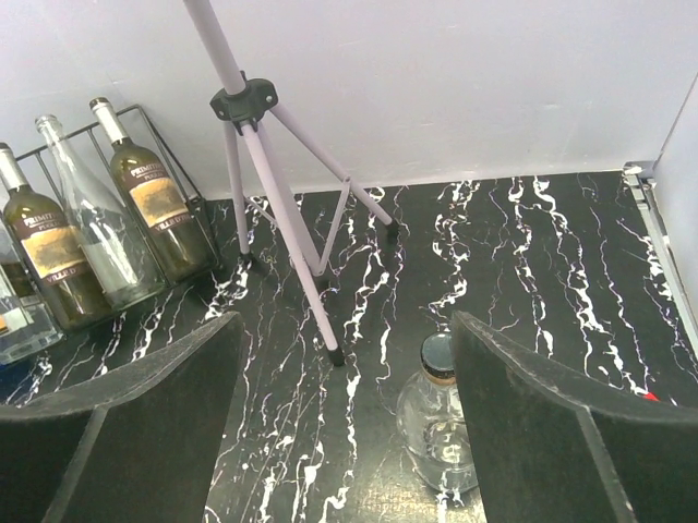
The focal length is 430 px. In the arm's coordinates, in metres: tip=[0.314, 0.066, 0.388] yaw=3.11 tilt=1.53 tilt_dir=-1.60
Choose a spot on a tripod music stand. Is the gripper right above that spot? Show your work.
Tripod music stand: at (243, 100)
Spot straight below the gripper: (424, 504)
Gap right in the image ≈ -0.109 m
Gap up in the image ≈ 0.276 m
Image right, in the arm's axes = (cos(yaw), sin(yaw)) = (cos(3.11), sin(3.11)) = (-1.000, 0.032)
Image up, in the arm's axes = (-sin(yaw), cos(yaw)) = (-0.032, -1.000)
Move = gap right × image right + gap up × image up = -0.109 × (-1.000, 0.032) + 0.276 × (-0.032, -1.000) = (0.100, -0.279) m
New position = tip + move = (0.314, 0.066) + (0.100, -0.279) = (0.414, -0.213) m
Length of the move = √(0.100² + (-0.279)²) = 0.296 m
Lined up (within 0.02 m)? 0.296 ≥ 0.02, so no
